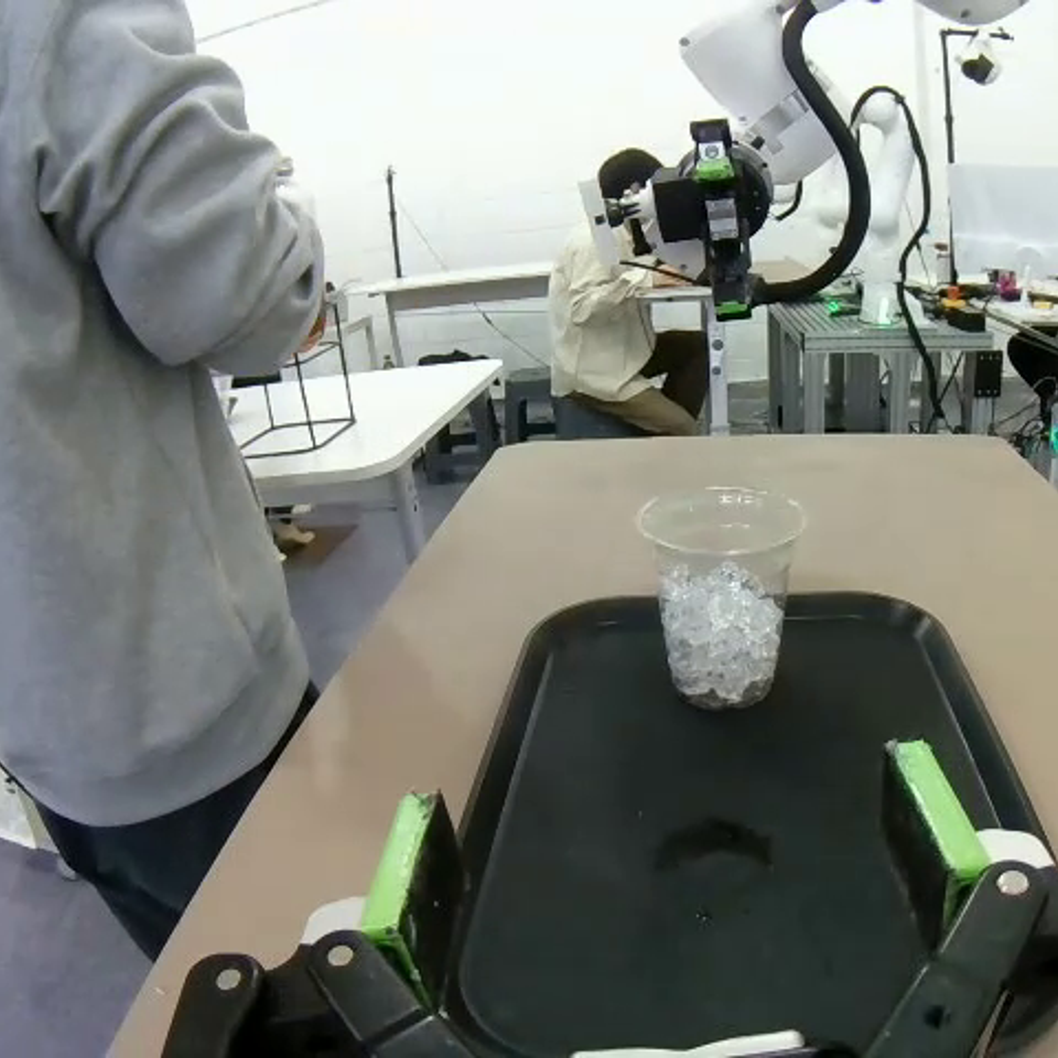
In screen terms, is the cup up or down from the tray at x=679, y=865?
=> up
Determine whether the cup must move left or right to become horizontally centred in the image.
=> left
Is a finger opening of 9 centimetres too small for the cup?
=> no
